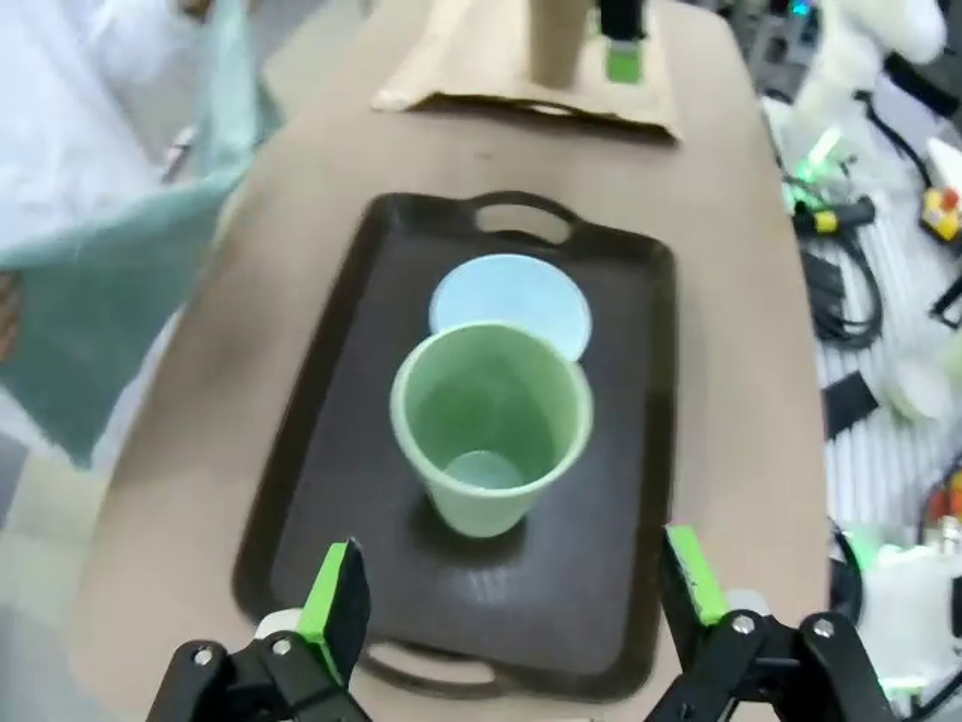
What is the distance between the camera and the light blue bowl? No need to be exact. Answer: 40 cm
How far would I have to move to get from the beige mat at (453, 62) to the pale green tumbler at (489, 429) in a straight line? No need to be exact. Answer: 51 cm
the dark tray broader than 10 cm
(yes/no) Answer: yes
What's the distance from my viewpoint to the beige mat? No need to be exact. Answer: 63 cm
Between the brown tumbler at (559, 36) and the pale green tumbler at (489, 429), what's closest to the camera? Answer: the pale green tumbler
